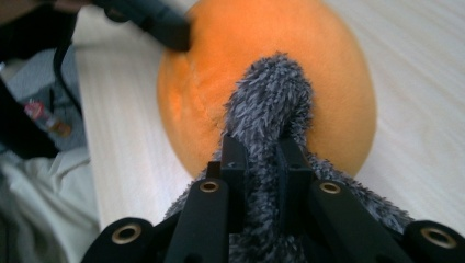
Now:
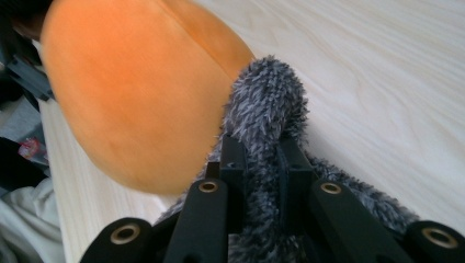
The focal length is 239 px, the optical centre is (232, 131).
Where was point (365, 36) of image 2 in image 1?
[434, 77]
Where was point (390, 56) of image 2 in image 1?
[461, 104]
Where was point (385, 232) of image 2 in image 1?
on the gripper
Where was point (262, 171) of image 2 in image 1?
moved
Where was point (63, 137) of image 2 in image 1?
[103, 123]
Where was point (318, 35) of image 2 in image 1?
[384, 66]
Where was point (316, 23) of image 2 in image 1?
[382, 53]
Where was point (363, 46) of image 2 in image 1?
[431, 88]
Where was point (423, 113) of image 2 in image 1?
out of view
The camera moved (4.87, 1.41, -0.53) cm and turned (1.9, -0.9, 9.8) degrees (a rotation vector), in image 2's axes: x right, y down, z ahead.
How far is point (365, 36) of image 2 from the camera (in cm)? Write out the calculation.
In image 1: (434, 77)
Lens distortion: small
Without the rotation = (434, 77) rotated by (-1.9, 0.9, -9.8) degrees = (427, 51)
Disparity in x = 427 - 365 = 62 px
Pixels from centre = 427 - 232 = 195 px
Depth = (focal length * move right - pixels from centre * move ahead) / disparity = (239 * 4.87 - 195 * (-0.53)) / 62 = (1163.93 - (-103.35)) / 62 = 1267.28 / 62 = 20.4 cm
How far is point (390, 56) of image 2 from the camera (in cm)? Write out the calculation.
In image 1: (461, 104)
Lens distortion: small
Without the rotation = (461, 104) rotated by (-1.9, 0.9, -9.8) degrees = (460, 72)
Disparity in x = 460 - 390 = 70 px
Pixels from centre = 460 - 232 = 228 px
Depth = (focal length * move right - pixels from centre * move ahead) / disparity = (239 * 4.87 - 228 * (-0.53)) / 70 = (1163.93 - (-120.84)) / 70 = 1284.77 / 70 = 18.4 cm
